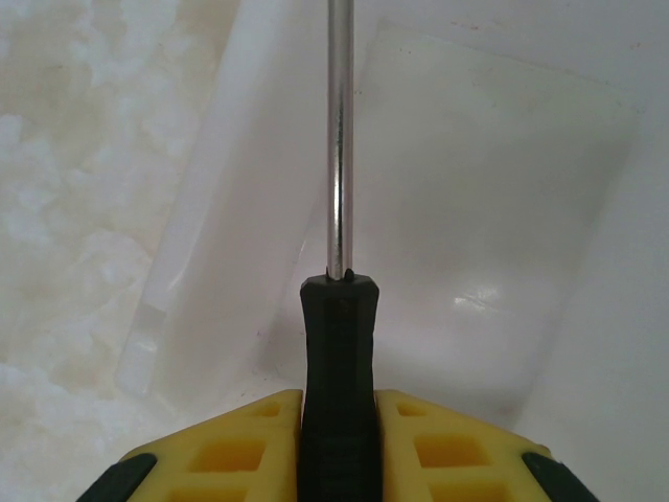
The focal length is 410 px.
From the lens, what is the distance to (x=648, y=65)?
142mm

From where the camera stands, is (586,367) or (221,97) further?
(586,367)

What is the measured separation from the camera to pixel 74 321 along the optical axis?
18.5 cm

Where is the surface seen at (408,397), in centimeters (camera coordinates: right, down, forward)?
(1.5, 2.9, 8.4)

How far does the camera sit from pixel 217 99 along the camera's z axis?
8.9 centimetres

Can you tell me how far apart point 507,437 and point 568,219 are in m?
0.104

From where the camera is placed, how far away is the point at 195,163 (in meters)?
0.090

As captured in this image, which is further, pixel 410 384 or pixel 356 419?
pixel 410 384

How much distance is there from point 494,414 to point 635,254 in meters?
0.075

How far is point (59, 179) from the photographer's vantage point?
18.7cm

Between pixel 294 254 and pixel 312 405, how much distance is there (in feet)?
0.290

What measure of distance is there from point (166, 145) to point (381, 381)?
0.435 feet

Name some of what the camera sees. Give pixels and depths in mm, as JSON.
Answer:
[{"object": "white bin", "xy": [476, 220], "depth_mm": 152}, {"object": "screwdriver", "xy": [338, 345], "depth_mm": 80}]

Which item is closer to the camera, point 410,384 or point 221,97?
point 221,97

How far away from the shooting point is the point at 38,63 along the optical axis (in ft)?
0.619

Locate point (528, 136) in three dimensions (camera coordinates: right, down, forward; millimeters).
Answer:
(70, -43, 148)

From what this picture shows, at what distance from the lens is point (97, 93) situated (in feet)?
0.600

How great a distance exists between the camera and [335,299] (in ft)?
0.264
